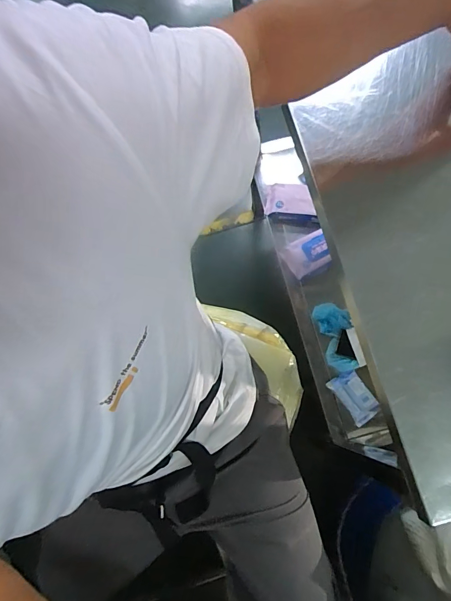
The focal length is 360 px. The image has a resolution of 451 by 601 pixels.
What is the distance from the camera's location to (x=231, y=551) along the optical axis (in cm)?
54.0

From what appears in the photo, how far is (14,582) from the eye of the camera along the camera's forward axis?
1.434 ft

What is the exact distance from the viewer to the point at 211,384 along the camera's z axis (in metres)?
0.490

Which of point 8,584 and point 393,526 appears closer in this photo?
point 8,584

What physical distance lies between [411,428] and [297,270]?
0.672 m

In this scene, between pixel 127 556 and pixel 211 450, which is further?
pixel 127 556

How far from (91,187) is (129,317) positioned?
0.085 meters

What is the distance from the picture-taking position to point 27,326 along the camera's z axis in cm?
19.8

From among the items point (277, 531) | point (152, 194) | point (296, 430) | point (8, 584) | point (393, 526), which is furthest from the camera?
point (296, 430)

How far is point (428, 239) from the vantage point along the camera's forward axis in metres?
0.428

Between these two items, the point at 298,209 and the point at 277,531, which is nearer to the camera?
the point at 277,531

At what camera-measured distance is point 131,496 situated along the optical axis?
0.510 metres

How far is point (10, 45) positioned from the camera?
0.564ft

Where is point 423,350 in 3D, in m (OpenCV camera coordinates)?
(0.225, 0.057, 0.382)

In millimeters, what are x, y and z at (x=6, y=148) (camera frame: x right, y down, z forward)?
(-90, -62, 171)

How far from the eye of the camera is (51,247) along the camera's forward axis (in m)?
0.193

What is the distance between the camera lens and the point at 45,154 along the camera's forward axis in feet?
0.580

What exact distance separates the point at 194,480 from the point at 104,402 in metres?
0.342

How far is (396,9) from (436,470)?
1.493ft

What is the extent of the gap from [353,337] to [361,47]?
26.82 inches

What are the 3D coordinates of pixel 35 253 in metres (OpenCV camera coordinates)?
(-0.090, -0.021, 0.190)

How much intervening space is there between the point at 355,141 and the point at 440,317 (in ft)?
0.828

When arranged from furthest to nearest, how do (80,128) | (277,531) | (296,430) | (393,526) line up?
(296,430)
(393,526)
(277,531)
(80,128)
